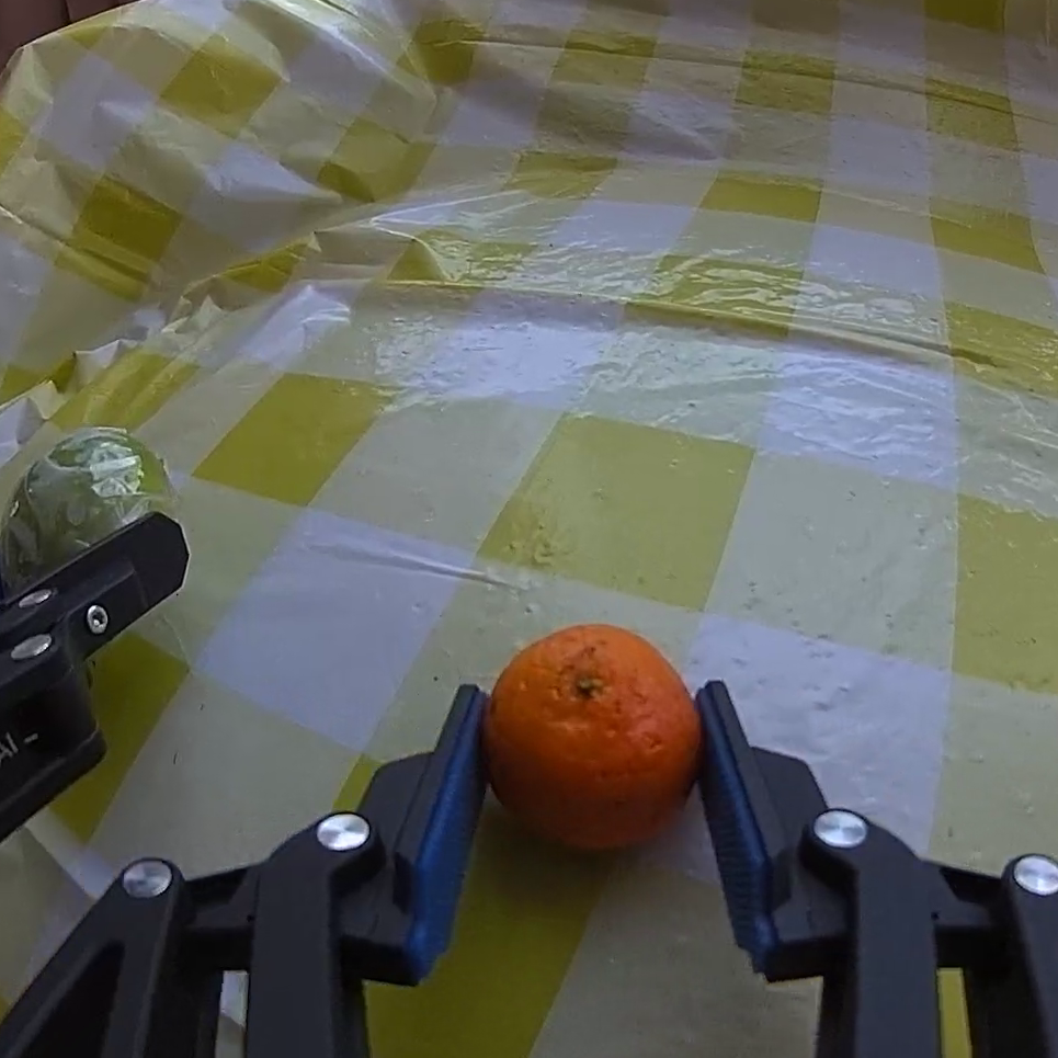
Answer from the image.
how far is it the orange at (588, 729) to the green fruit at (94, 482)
I'd say 4.8 inches.

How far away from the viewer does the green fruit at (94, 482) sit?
Close to 4.8 inches.

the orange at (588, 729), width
I'd put it at 1.4 inches.

